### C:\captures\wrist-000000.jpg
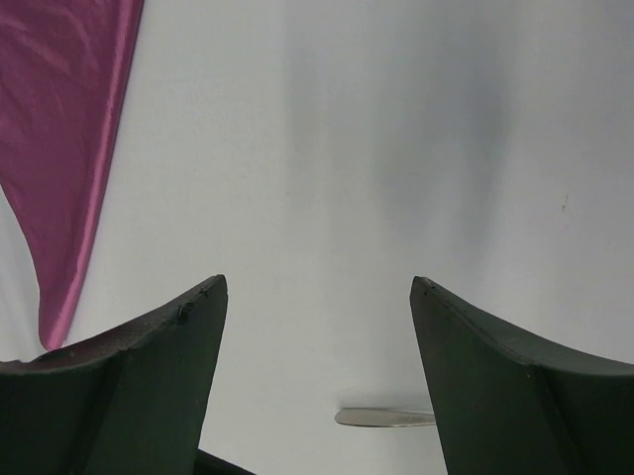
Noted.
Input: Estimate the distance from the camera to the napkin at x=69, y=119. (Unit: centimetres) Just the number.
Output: 38.5
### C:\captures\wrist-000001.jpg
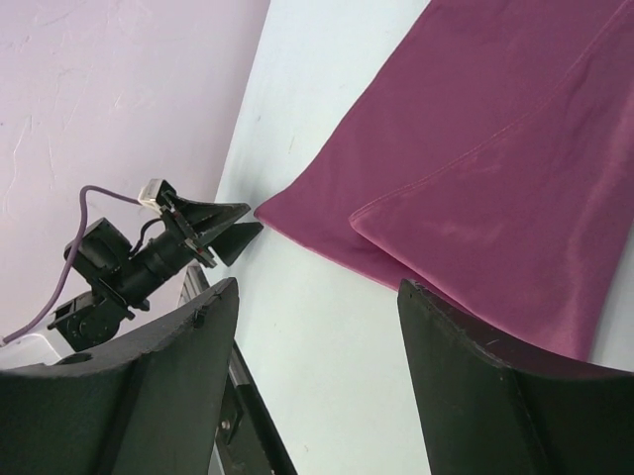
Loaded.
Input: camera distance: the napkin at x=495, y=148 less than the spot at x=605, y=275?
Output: no
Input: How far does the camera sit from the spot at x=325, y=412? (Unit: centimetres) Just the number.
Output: 40.0
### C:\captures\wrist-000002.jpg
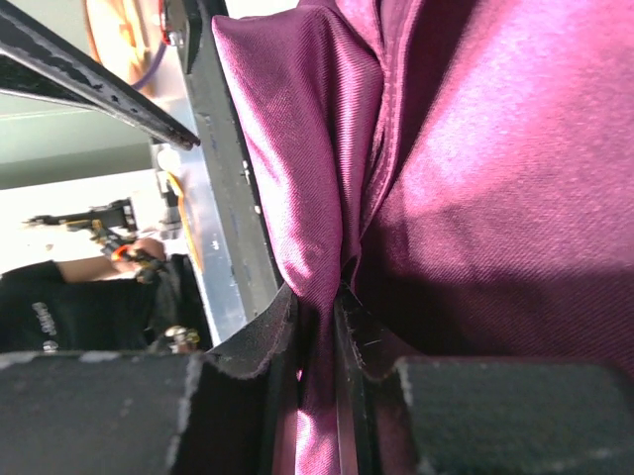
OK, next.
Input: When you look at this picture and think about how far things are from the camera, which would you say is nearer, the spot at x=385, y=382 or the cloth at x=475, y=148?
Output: spot at x=385, y=382
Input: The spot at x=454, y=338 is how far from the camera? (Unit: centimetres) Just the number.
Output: 10.4
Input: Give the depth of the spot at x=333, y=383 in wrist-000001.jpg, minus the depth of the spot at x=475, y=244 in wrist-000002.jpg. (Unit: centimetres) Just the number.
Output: 30.6
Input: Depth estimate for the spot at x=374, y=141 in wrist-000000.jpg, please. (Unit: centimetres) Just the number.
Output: 25.2
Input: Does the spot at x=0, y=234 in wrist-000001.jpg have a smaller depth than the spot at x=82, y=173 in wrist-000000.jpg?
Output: no
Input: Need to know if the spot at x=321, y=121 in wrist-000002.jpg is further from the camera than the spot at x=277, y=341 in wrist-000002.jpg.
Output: yes
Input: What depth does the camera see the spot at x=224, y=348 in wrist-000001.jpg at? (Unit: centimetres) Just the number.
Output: 12.5
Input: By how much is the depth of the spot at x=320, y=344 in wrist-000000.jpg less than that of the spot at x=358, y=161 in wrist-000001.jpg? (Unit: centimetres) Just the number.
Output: 9.5
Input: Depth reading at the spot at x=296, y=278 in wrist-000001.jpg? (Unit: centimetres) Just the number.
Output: 48.4
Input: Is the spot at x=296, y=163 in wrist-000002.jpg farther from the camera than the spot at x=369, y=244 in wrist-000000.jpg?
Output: no
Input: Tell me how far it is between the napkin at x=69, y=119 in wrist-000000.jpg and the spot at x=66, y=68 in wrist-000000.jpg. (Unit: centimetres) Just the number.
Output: 4.7
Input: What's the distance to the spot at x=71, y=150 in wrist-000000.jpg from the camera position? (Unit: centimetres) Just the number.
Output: 39.4
